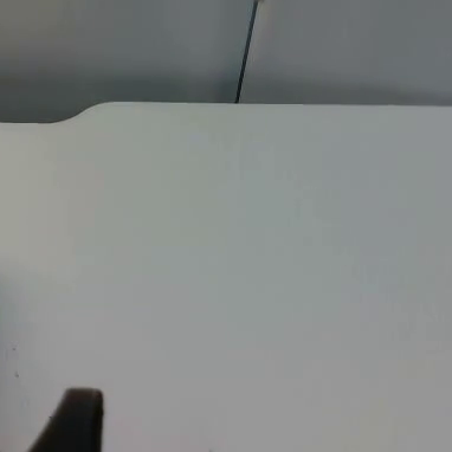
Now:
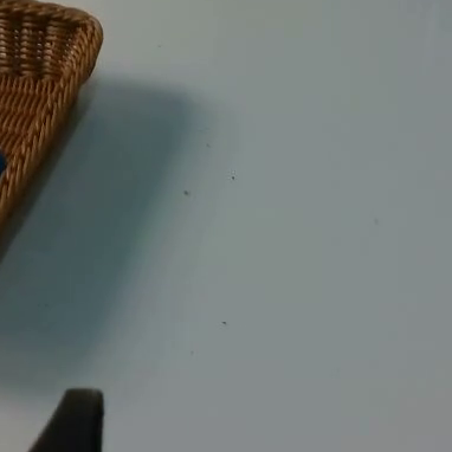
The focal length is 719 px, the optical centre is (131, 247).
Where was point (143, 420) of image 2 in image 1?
out of view
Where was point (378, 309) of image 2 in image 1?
out of view
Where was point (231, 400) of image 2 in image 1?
out of view
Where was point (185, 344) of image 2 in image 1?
out of view
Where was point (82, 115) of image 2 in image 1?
out of view
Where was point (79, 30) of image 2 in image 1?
out of view
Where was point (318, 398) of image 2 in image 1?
out of view
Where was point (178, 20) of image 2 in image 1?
out of view
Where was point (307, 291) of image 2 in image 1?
out of view
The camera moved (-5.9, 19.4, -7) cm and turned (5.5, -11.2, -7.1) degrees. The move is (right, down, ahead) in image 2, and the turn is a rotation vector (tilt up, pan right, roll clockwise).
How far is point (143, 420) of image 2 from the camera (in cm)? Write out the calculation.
Same point in image 1: out of view, so can't triangulate
Depth by eye: about 39.4 cm
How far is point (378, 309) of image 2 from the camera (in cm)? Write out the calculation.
Same point in image 1: out of view, so can't triangulate
Depth by eye: about 44.0 cm
